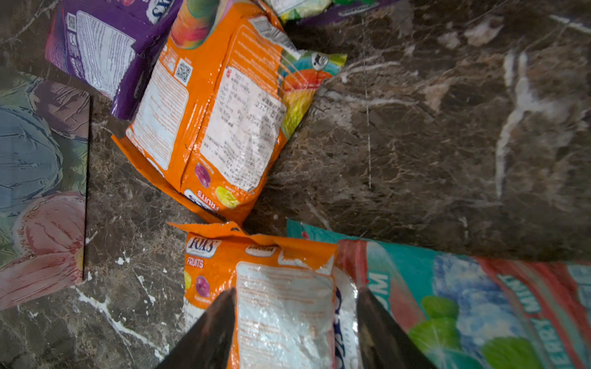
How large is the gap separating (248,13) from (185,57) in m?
0.05

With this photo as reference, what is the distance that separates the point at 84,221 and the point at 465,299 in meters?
0.35

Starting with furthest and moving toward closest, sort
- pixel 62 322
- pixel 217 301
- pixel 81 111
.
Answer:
1. pixel 62 322
2. pixel 81 111
3. pixel 217 301

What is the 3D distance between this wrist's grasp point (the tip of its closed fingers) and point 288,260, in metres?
0.02

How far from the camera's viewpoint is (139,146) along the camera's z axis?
166 millimetres

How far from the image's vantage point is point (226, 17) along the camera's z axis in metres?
0.12

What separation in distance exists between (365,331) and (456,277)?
51 mm

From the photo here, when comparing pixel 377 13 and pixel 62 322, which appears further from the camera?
pixel 62 322

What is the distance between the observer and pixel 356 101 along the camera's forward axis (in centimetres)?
13.4

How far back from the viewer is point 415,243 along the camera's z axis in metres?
0.12

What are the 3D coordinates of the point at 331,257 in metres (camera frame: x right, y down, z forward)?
(0.018, 0.034, 0.101)

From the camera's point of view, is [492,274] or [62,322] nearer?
[492,274]

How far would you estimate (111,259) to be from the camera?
227 mm

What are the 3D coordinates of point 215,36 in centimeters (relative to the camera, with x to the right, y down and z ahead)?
(-4.6, -7.9, 11.8)

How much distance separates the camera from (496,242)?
0.11 m

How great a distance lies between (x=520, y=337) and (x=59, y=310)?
17.63 inches

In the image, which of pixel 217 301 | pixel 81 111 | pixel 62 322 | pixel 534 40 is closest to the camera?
pixel 217 301

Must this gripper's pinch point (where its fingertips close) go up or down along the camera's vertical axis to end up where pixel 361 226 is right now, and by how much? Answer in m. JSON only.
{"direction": "up", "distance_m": 0.024}

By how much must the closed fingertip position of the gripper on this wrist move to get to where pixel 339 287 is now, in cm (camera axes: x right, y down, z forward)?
(2.5, 0.4, 2.0)

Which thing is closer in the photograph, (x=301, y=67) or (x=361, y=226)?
(x=301, y=67)

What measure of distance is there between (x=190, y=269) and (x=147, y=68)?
0.16m

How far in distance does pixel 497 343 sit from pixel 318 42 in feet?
0.58

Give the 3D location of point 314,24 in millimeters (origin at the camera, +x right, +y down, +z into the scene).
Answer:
(13, -102, 143)

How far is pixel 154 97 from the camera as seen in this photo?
5.76 inches

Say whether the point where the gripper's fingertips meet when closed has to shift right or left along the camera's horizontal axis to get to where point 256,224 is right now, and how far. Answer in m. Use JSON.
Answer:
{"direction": "left", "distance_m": 0.029}

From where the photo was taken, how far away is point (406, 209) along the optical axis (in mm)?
125

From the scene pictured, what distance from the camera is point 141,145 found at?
0.16 metres
